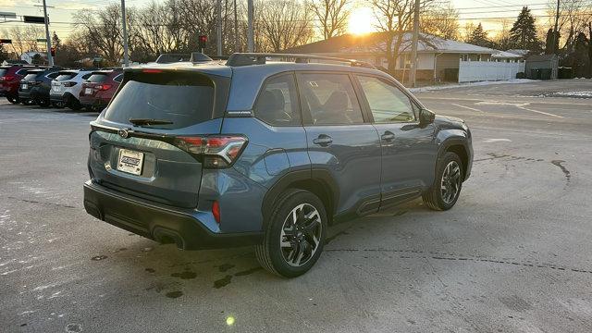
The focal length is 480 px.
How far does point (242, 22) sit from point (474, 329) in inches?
2593

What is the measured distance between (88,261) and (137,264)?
0.44 metres

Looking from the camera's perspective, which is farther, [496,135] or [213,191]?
[496,135]

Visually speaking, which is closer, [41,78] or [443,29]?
[41,78]

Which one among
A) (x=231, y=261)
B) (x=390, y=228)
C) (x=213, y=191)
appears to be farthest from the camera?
(x=390, y=228)

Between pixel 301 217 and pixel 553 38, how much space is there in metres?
76.2

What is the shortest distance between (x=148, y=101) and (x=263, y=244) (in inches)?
55.9

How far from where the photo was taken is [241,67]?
358cm

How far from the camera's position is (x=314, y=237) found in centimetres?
399

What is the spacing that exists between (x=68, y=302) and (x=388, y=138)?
2984 millimetres

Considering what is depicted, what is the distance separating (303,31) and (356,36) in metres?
19.6

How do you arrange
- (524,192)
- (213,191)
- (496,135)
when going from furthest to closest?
(496,135), (524,192), (213,191)

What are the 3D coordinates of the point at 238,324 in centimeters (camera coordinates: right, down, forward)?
(-38, 104, 316)

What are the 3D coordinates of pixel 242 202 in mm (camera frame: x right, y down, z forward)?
(-370, 248, 3342)

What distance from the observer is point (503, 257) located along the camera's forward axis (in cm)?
430

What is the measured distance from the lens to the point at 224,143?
10.6 ft

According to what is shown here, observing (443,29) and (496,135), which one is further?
(443,29)

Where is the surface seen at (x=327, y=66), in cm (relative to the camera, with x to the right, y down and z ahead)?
(28, -89, 428)

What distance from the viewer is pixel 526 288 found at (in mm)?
3703

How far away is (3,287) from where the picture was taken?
363 centimetres

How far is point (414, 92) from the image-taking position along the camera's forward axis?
33.6m

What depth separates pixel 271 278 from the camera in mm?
3844

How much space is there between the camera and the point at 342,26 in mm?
66000
